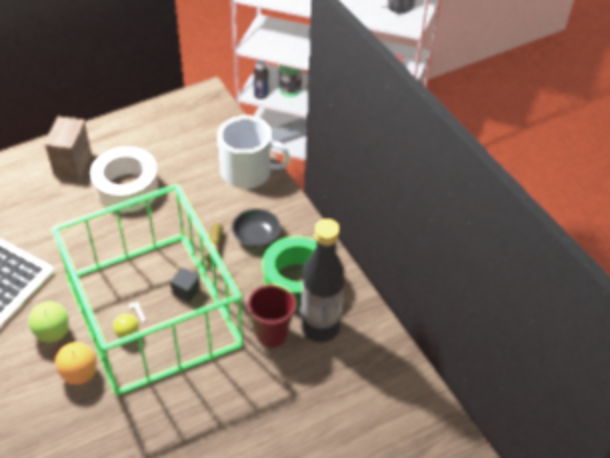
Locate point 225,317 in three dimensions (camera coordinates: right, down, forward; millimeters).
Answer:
(-124, 137, 1356)

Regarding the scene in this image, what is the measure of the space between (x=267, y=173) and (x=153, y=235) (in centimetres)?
24.7

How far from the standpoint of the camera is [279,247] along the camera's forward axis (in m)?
1.400

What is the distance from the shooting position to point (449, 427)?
1.252 meters

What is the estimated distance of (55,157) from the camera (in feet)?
4.986

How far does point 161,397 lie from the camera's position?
126.7cm

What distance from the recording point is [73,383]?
1.252 meters

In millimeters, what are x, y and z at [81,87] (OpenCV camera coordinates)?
(-487, -311, 1880)

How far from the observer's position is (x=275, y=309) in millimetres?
1339

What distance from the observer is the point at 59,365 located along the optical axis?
1244mm

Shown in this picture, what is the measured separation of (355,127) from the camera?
5.821ft

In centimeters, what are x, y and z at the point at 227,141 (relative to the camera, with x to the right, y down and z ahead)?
(-13.8, -15.6, 155.5)

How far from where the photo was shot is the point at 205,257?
1.426m
